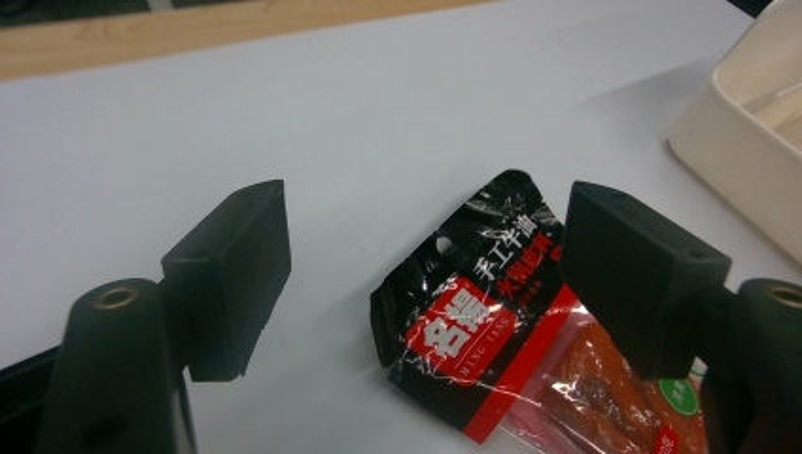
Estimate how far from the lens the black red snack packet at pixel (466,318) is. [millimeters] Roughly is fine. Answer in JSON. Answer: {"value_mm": 168}
